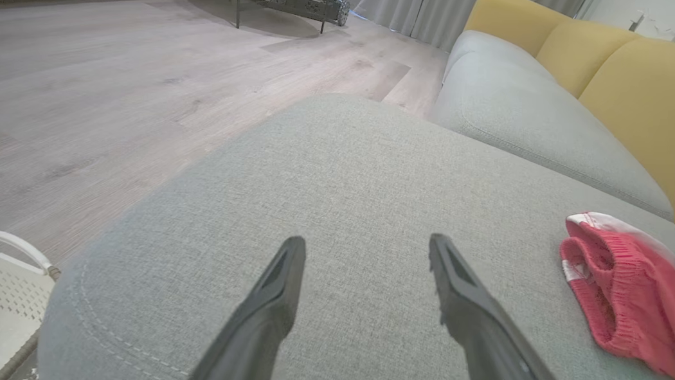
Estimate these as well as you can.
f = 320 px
(1) Which is at a greater distance from the camera, the spot at [342, 304] or the spot at [97, 11]? Use a full sentence.
Solution: In terms of distance to the camera, between the spot at [342, 304] and the spot at [97, 11] the larger belongs to the spot at [97, 11].
(2) Which is at a greater distance from the camera, the spot at [76, 135] or the spot at [373, 257]? Use a full sentence.
Solution: In terms of distance to the camera, between the spot at [76, 135] and the spot at [373, 257] the larger belongs to the spot at [76, 135].
(3) Which is at a greater distance from the camera, the spot at [324, 278] or the spot at [226, 59]? Use a full sentence.
Solution: In terms of distance to the camera, between the spot at [324, 278] and the spot at [226, 59] the larger belongs to the spot at [226, 59].
(4) How far away from the viewer does the spot at [35, 57] sit (m)? Use a full sentence.
Solution: From the viewpoint of this photo, the spot at [35, 57] is 1.114 metres away.
(5) For the log: distance between the spot at [226, 59] and the spot at [97, 11] (m)? Use a full sentence.
Solution: The spot at [226, 59] and the spot at [97, 11] are 0.697 metres apart.
(6) The spot at [35, 57] to the spot at [342, 304], how far (m)? Use a full sentence.
Solution: The straight-line distance between the spot at [35, 57] and the spot at [342, 304] is 1.455 metres.
(7) Compute the norm of the vector from the spot at [324, 278] to the spot at [76, 135]. Measure in m. Use a full sentence.
Solution: The distance from the spot at [324, 278] to the spot at [76, 135] is 0.935 metres.
